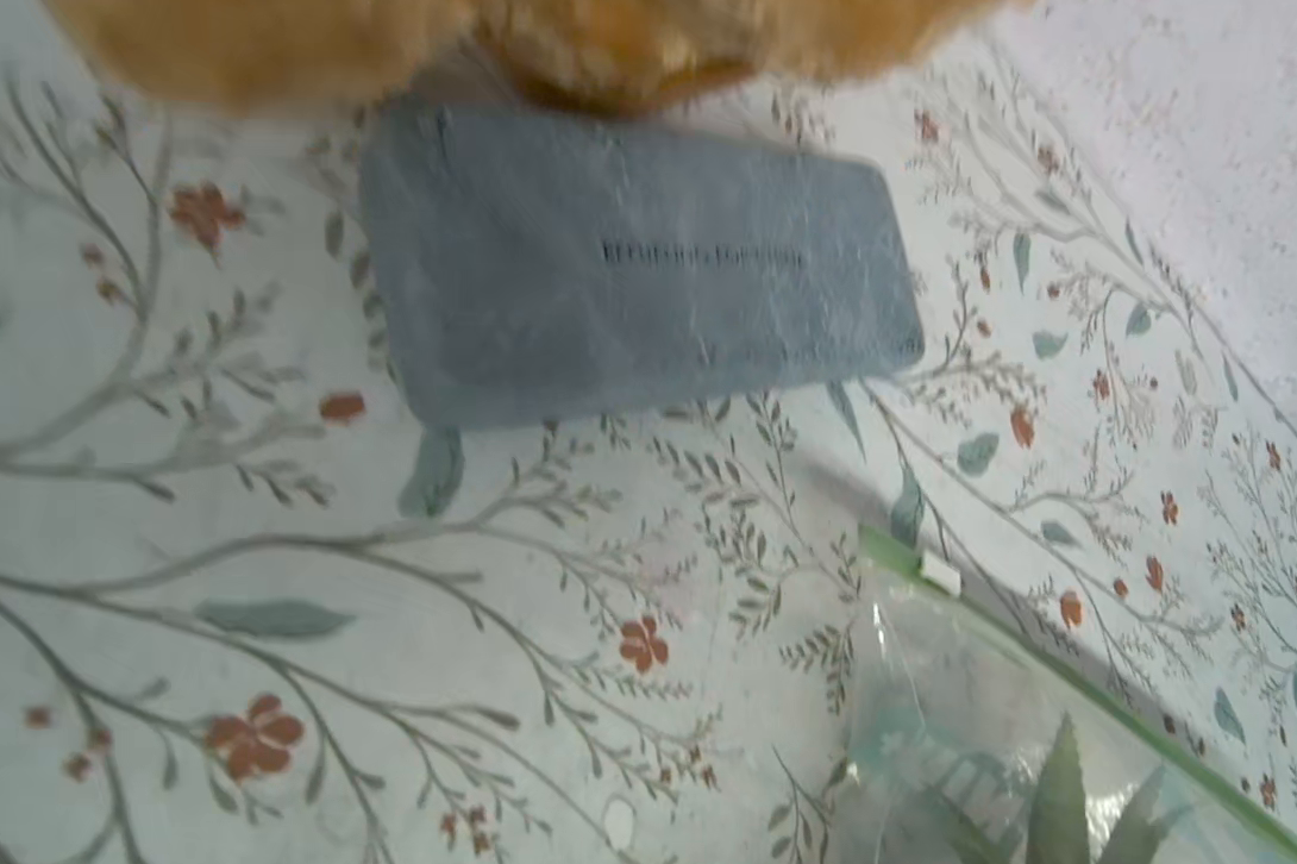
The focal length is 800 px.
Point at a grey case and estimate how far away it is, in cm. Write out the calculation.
Pixel: (600, 264)
Edges: (623, 124), (659, 405)
Span in the image = √((659 - 623)² + (405 - 124)²) = 283 px
Actual span ≈ 7.0 cm
Distance = focal length × actual span / span in the image = 800 × 7.0 / 283 = 19.8 cm
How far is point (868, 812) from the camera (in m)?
0.24
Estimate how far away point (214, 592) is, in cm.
16.7
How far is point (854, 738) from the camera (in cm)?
25.0
